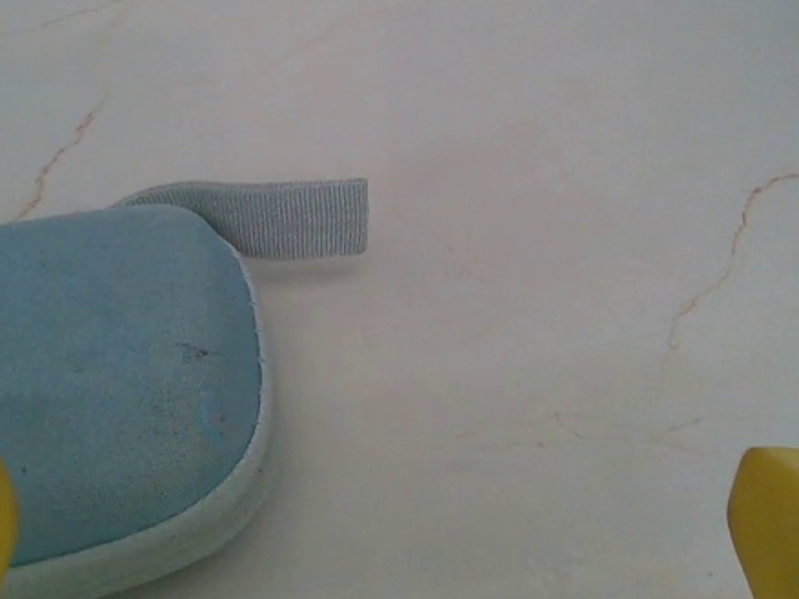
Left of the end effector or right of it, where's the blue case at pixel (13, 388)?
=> left
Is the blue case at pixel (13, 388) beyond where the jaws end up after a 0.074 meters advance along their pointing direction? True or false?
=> False.
